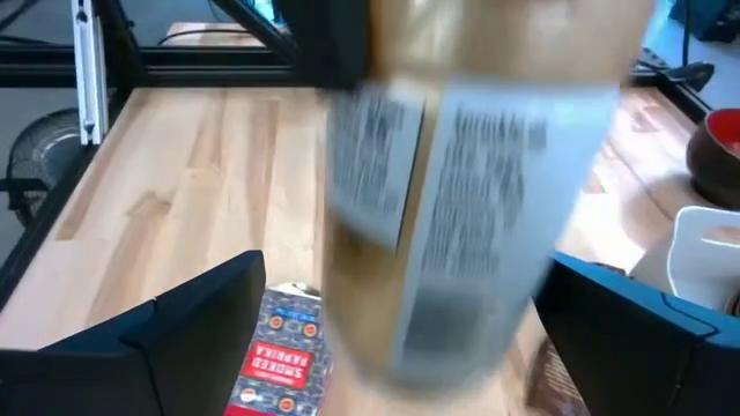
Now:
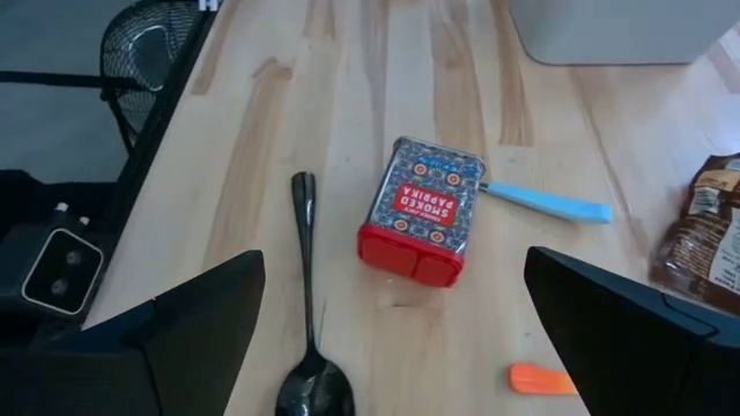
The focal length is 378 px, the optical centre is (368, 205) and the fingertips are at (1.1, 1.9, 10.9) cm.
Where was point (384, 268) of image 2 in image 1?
out of view
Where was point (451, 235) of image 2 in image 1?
[303, 401]
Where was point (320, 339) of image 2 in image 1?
out of view
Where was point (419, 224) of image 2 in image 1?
[268, 391]
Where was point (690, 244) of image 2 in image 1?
[560, 366]
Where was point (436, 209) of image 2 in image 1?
[289, 369]
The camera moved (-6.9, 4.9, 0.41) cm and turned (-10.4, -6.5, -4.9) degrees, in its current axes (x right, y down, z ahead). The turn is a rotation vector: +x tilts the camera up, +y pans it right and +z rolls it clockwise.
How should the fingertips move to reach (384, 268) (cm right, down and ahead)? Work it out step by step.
Same point in image 1: out of view, so can't triangulate
Estimated depth ≈ 25.3 cm
Right of the camera = (x - centre x) * depth / focal length = (384 - 368) * 25.3 / 378 = 1.1 cm
Down from the camera = (y - centre y) * depth / focal length = (268 - 205) * 25.3 / 378 = 4.2 cm
From the fingertips = (right, down, depth) - fingertips = (1.1, 4.2, 25.3) - (1.1, 1.9, 10.9) = (0.0, 2.3, 14.4) cm
Would the fingertips close on that exact spot? no
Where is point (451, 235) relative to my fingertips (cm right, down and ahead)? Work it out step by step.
Same point in image 1: (303, 401)
Lens distortion: small
Corrected for the turn = (303, 401) rotated by (10.4, 6.5, 4.9) degrees = (337, 315)
Parallax in x = 337 - 451 = -114 px
Pixels from centre = 337 - 368 = -31 px
Depth = (focal length * move right - pixels from centre * move ahead) / parallax = (378 * (-6.9) - (-31) * 0.41) / (-114) = (-2608.2 - (-12.71)) / (-114) = -2595.49 / (-114) = 22.8 cm
Right of the camera = (x - centre x) * depth / focal length = (451 - 368) * 22.8 / 378 = 5.0 cm
Down from the camera = (y - centre y) * depth / focal length = (235 - 205) * 22.8 / 378 = 1.8 cm
From the fingertips = (right, down, depth) - fingertips = (5.0, 1.8, 22.8) - (1.1, 1.9, 10.9) = (3.9, -0.1, 11.9) cm
Would the fingertips close on that exact spot? no
